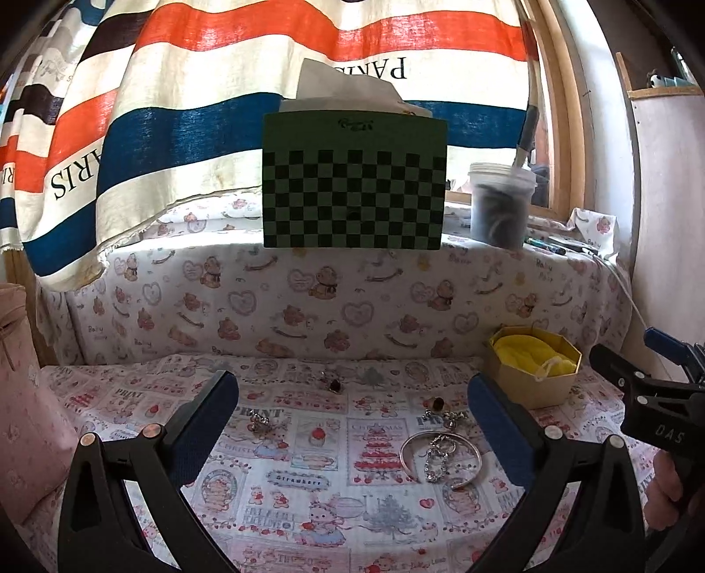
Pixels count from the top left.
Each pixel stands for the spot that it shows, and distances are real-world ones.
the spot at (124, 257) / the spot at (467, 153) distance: 48 centimetres
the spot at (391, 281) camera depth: 29 centimetres
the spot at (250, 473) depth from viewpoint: 16 centimetres
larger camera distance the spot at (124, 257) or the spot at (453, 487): the spot at (124, 257)
